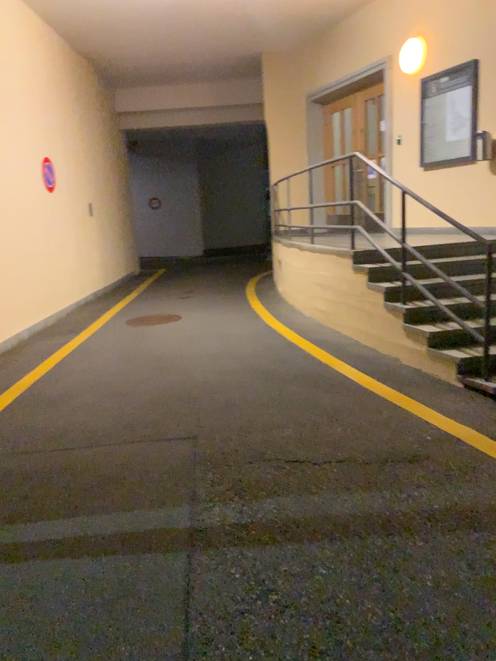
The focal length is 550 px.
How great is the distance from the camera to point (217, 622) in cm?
200

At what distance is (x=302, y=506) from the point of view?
269 cm

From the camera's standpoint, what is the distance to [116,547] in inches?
96.4

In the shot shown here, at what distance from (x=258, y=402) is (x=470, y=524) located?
5.95 ft

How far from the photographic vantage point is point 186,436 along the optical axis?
11.5 feet

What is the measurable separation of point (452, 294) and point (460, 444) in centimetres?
190

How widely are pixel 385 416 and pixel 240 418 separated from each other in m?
0.96

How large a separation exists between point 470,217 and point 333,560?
3.30 m

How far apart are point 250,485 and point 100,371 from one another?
96.8 inches

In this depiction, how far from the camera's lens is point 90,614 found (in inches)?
81.8

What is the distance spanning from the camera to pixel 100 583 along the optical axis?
2.23 metres

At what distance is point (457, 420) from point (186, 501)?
184 cm

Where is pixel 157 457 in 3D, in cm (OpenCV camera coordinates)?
(-52, 79, 324)

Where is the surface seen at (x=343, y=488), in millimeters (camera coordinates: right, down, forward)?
(495, 844, 2824)

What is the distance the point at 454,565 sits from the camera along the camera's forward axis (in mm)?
2217

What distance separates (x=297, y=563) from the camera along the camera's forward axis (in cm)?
229

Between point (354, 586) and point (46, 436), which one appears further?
point (46, 436)

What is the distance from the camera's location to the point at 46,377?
15.9 ft

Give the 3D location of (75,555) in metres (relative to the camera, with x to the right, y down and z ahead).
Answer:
(-0.75, 1.02, 2.41)
